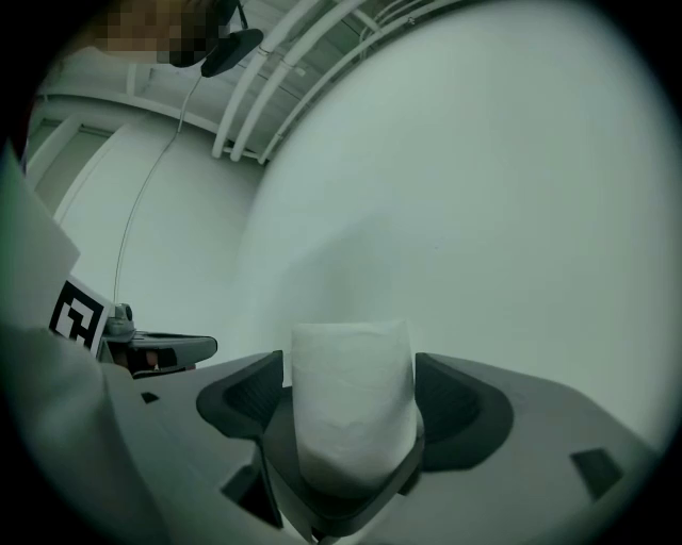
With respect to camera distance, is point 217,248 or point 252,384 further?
point 217,248

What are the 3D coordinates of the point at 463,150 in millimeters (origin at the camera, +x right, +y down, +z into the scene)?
(121, -123, 114)

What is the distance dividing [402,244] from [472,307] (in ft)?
0.275

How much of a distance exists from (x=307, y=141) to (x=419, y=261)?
2.240 feet

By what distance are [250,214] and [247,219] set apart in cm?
10.8

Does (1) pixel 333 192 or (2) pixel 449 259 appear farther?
(1) pixel 333 192

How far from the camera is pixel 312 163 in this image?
15.30 inches

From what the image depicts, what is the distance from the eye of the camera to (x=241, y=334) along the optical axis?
0.550 m

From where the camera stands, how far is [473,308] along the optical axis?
96 mm

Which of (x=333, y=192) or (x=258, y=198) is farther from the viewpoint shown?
(x=258, y=198)

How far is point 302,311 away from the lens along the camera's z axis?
0.255m

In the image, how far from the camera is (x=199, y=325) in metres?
0.864

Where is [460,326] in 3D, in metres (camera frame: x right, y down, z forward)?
(0.087, 0.039, 0.100)

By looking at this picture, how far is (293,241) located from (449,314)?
0.314m

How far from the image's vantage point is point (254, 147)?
48.07 inches

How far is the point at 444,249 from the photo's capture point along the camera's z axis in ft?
0.393

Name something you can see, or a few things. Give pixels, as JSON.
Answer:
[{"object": "roll", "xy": [352, 399]}]

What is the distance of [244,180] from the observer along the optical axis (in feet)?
4.364
